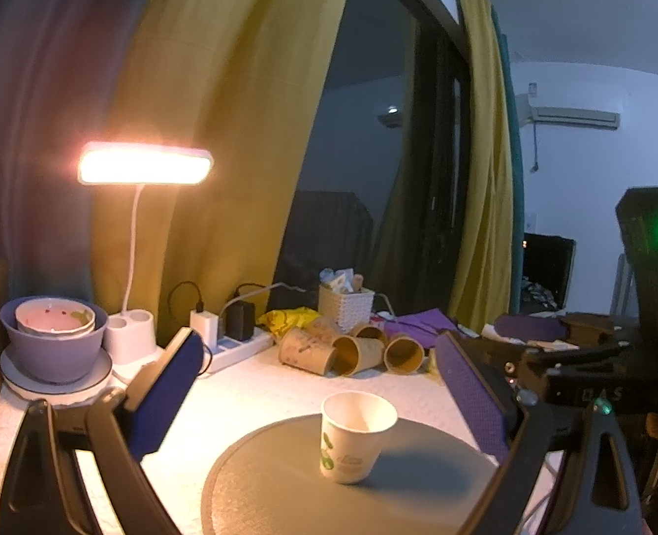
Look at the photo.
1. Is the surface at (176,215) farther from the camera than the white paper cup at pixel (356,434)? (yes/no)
yes
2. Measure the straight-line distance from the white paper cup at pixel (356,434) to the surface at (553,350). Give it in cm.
roughly 17.8 cm
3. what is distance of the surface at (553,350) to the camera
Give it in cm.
roughly 15.7 cm
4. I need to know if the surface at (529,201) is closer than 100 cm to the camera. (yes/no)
no
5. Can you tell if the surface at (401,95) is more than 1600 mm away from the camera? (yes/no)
no
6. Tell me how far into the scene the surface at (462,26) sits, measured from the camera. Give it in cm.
roughly 125.5 cm
